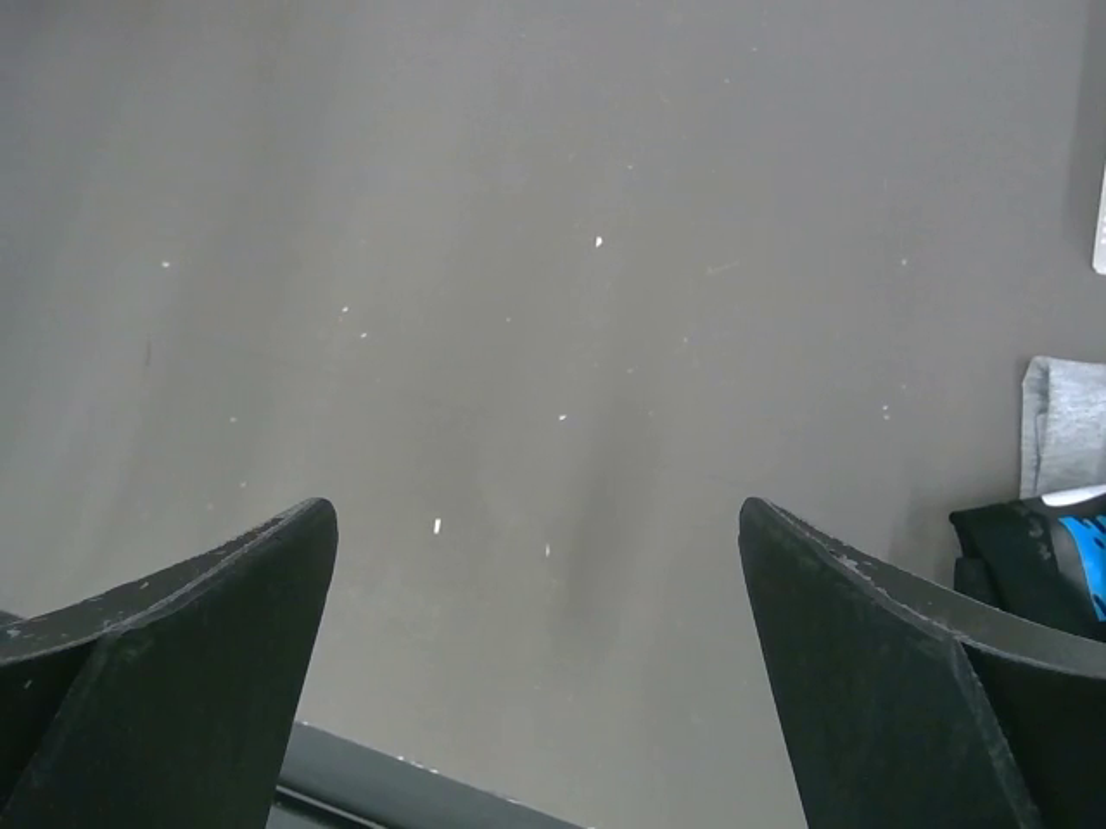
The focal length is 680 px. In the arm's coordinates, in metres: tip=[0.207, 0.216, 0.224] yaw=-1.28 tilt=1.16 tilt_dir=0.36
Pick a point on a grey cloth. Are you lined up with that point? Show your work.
Grey cloth: at (1061, 389)
Where the gripper would land if it went straight down: (600, 574)
Gap right in the picture ≈ 0.222 m
Gap up in the picture ≈ 0.084 m
Picture right, in the arm's axes = (cos(yaw), sin(yaw)) = (cos(-1.28), sin(-1.28)) = (0.287, -0.958)
Picture up, in the arm's axes = (-sin(yaw), cos(yaw)) = (0.958, 0.287)
Move = gap right × picture right + gap up × picture up = 0.222 × (0.287, -0.958) + 0.084 × (0.958, 0.287) = (0.144, -0.189) m
Goal = tip + move = (0.207, 0.216) + (0.144, -0.189) = (0.351, 0.027) m
Length of the move = √(0.144² + (-0.189)²) = 0.238 m
Lined up (within 0.02 m)? 0.238 ≥ 0.02, so no
